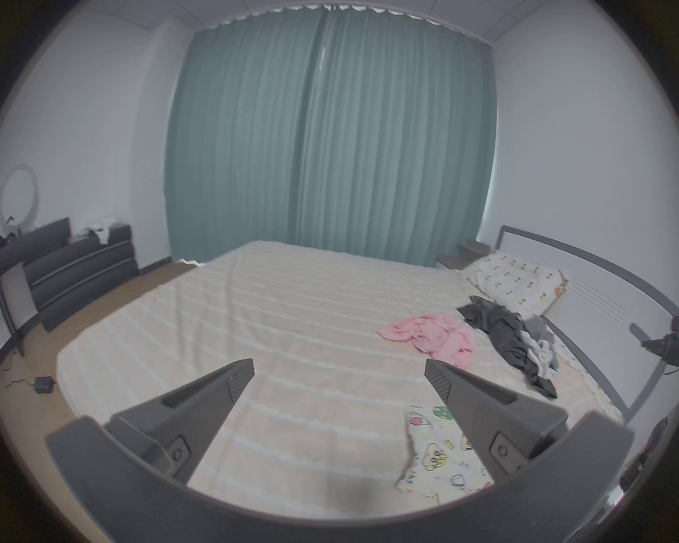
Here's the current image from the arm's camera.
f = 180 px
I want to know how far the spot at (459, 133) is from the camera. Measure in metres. 1.19
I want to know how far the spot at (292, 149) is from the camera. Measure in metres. 1.31
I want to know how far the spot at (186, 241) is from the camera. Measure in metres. 1.65
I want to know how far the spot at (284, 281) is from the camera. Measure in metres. 0.83
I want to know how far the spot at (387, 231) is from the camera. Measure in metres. 1.55
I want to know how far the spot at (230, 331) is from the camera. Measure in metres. 0.48
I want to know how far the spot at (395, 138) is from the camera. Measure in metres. 1.26
